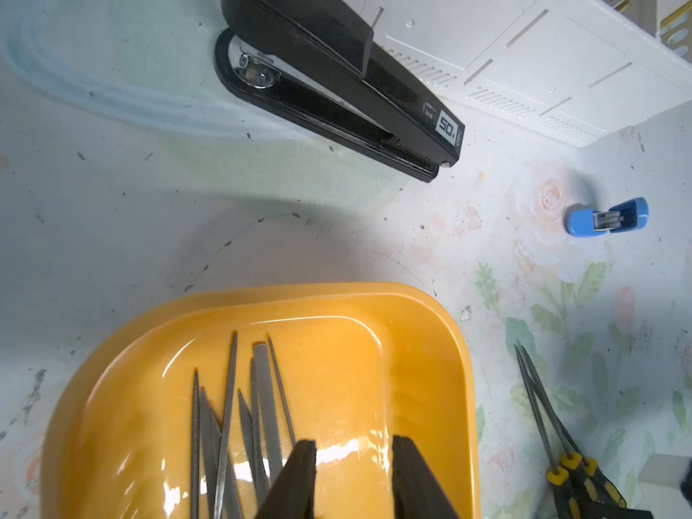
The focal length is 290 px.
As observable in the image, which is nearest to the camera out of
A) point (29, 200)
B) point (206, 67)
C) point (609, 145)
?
point (29, 200)

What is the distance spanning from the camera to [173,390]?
14.9 centimetres

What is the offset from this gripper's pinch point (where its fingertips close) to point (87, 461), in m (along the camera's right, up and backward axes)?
(-0.094, -0.011, -0.009)

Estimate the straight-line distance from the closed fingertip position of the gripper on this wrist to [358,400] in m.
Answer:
0.098

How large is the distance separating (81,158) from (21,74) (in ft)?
0.129

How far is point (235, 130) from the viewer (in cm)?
17.2

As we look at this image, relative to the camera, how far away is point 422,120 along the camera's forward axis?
169 millimetres

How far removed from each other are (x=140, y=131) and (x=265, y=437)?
0.547 feet

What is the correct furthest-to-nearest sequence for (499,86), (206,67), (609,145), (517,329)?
(609,145) > (517,329) > (499,86) > (206,67)

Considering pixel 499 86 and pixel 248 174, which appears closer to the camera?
pixel 248 174

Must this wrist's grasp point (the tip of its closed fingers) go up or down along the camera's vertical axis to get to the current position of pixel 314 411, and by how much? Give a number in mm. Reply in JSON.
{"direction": "down", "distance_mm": 32}

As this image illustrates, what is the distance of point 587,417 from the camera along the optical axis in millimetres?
271

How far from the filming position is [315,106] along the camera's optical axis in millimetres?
182

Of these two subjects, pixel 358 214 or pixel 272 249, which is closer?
pixel 272 249

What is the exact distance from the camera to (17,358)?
0.132 meters

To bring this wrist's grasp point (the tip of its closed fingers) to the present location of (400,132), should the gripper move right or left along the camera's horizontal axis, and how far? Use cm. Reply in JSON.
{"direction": "right", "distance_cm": 3.0}

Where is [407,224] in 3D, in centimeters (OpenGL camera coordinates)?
(4.4, 2.2, -21.0)

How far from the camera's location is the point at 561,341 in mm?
263

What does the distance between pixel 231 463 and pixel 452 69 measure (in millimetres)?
265

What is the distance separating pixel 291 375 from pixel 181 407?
0.189ft

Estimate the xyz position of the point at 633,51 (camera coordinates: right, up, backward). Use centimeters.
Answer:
(17.4, 11.7, -17.8)

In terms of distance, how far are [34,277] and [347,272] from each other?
15.4 cm

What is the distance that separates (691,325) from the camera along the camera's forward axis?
354 mm

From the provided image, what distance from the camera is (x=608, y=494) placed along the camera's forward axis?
23.9 cm

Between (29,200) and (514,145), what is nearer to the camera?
(29,200)

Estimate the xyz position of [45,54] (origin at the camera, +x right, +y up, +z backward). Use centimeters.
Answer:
(-13.9, 8.9, -14.5)
